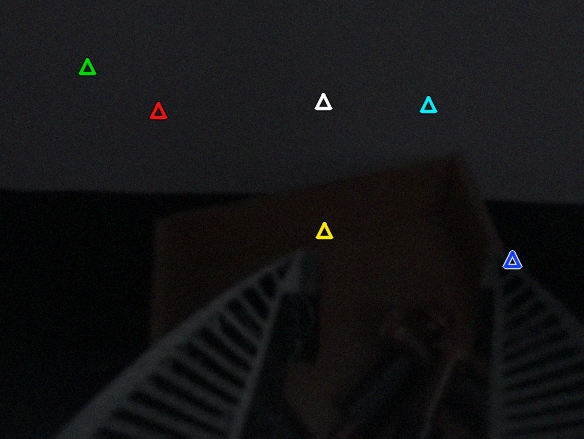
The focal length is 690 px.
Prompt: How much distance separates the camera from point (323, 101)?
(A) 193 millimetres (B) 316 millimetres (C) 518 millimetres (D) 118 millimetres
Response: (B) 316 millimetres

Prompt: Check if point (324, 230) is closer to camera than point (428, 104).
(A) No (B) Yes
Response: (A) No

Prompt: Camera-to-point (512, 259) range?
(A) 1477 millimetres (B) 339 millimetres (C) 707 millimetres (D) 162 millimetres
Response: (B) 339 millimetres

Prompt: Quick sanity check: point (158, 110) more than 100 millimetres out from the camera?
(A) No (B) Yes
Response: (B) Yes

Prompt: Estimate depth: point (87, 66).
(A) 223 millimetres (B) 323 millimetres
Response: (B) 323 millimetres

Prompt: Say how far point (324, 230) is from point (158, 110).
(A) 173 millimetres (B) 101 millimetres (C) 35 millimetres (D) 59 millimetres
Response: (B) 101 millimetres

